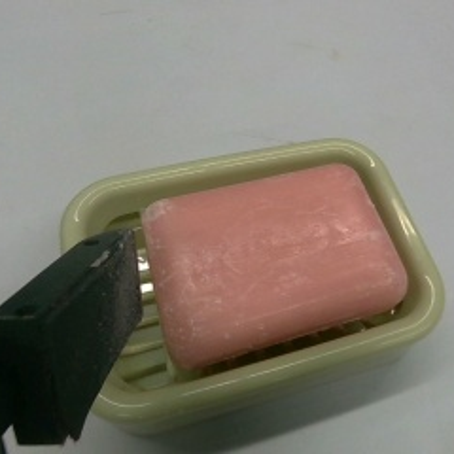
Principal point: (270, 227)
Q1. What is the camera-relative position of the pink soap bar, in inches, with the axes x right, y down, z forward?
A1. (0.1, 0.5, 4.8)

